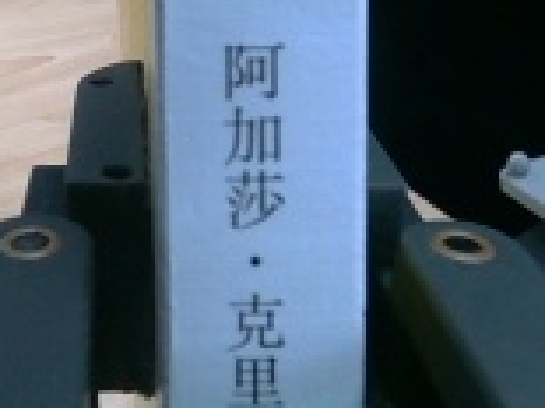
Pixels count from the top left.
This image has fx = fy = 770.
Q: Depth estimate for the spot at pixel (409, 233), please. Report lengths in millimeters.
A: 81 mm
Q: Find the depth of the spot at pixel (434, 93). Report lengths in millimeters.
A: 1262 mm
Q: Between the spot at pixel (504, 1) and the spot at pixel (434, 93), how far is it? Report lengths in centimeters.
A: 17.5 cm
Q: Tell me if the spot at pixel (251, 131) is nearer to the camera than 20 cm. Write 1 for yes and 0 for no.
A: 1
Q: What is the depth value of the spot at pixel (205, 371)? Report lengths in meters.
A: 0.073 m
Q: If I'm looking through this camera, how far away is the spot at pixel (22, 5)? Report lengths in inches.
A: 19.8 in
